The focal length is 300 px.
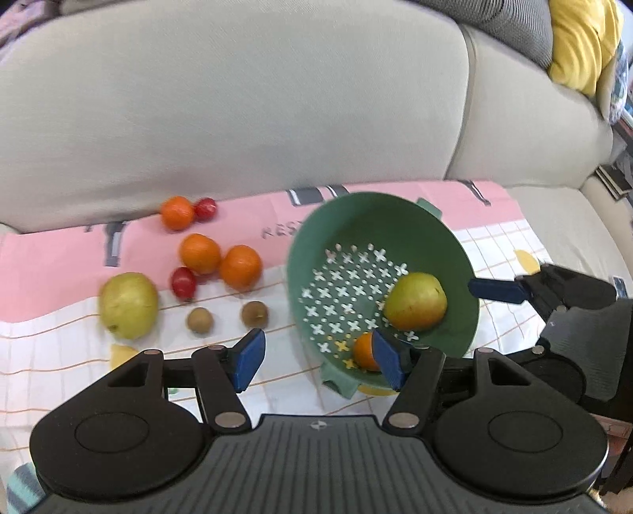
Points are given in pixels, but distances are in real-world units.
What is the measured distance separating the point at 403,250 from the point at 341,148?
0.544 ft

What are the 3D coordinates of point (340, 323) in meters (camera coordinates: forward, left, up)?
(0.306, -0.021, -0.064)

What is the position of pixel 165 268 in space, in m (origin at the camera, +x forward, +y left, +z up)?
(0.295, 0.170, -0.007)

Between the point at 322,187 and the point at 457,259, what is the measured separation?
20.8 cm

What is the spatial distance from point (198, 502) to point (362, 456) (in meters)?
0.033

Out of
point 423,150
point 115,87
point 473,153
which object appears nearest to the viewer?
point 115,87

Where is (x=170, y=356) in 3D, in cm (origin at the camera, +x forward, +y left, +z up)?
(25.1, 14.5, -9.1)

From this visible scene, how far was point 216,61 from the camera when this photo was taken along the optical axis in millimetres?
261

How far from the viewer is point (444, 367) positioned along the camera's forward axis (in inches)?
3.47

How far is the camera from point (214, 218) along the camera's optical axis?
34.9 centimetres

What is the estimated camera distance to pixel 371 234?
33.3 cm

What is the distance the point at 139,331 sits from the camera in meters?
0.231

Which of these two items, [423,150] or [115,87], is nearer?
[115,87]

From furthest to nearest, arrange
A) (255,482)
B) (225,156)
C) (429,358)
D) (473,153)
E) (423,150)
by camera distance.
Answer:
(473,153) > (423,150) > (225,156) > (429,358) > (255,482)

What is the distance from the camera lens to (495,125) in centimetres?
44.9

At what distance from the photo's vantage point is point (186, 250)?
0.273 metres

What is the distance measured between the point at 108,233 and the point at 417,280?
358 mm

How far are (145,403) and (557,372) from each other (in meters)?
0.161

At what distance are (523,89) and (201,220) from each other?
25.08 inches

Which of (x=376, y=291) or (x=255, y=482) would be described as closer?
(x=255, y=482)

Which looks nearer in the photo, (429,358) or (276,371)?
(429,358)

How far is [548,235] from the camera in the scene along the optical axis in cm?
47.5

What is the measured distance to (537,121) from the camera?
478 millimetres
